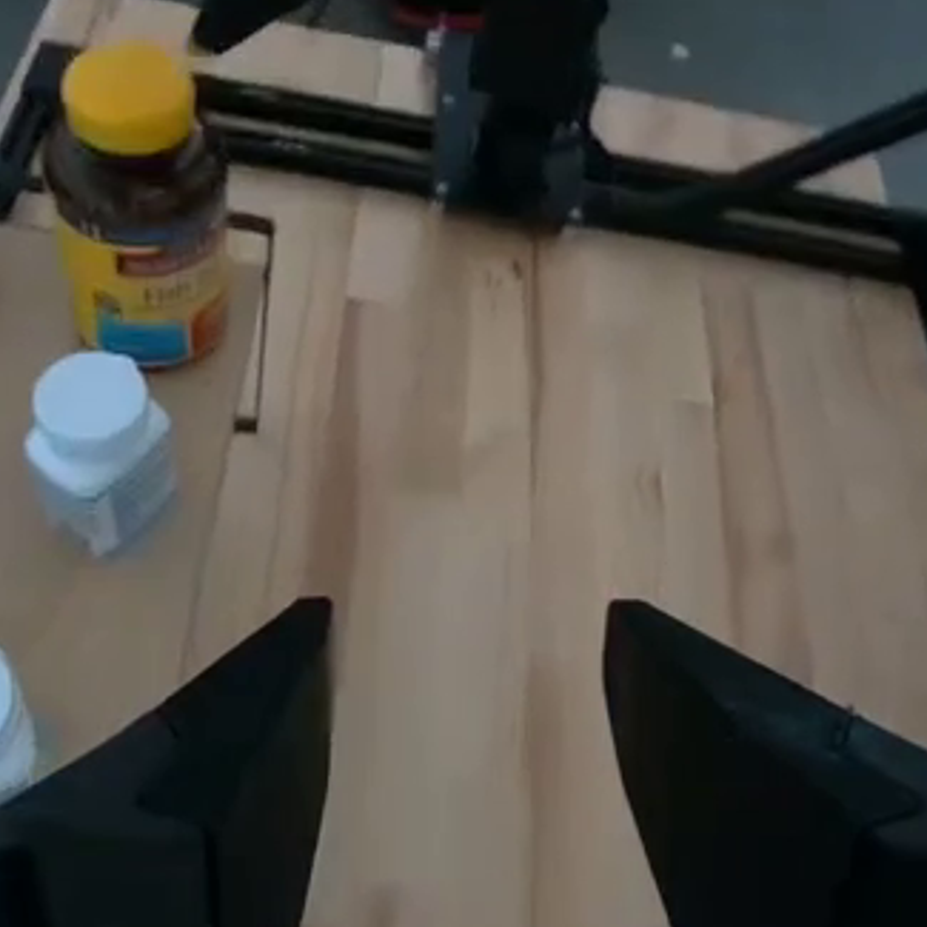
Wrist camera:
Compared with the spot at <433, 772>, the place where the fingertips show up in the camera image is higher.
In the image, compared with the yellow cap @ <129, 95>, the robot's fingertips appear lower.
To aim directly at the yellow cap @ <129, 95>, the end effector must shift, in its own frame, up.
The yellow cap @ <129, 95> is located 300 mm from the end effector's fingertips.
